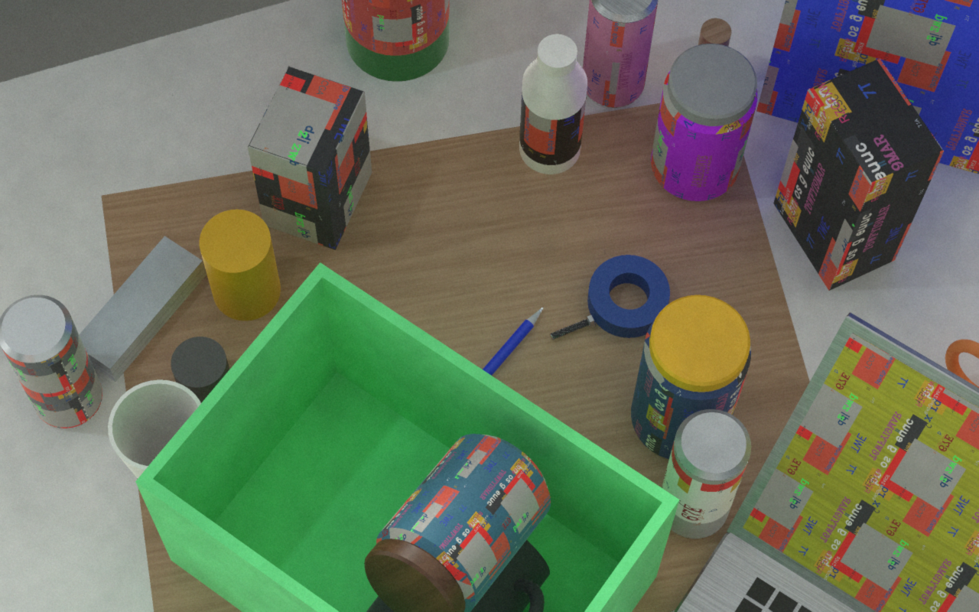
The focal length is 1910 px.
Input: I'd like the distance from the camera to the box at (856, 173).
Output: ~1.4 m
Input: Could you check if the cylinder at (199, 365) is closer to the camera than 3 m? Write 1 for yes and 0 for no.
Output: 1
Input: At what distance from the camera does the can at (618, 50) appear?
Output: ~1.5 m
Input: Checking: how far is the spot at (364, 541) from my camera right now?
Output: ~1.4 m
Input: Distance from the spot at (633, 509) to the cylinder at (199, 365)?
Output: ~0.4 m
Input: Determine whether the spot at (422, 244) is positioned at a distance of less than 0.7 m from the camera. Write 1 for yes and 0 for no.
Output: 0
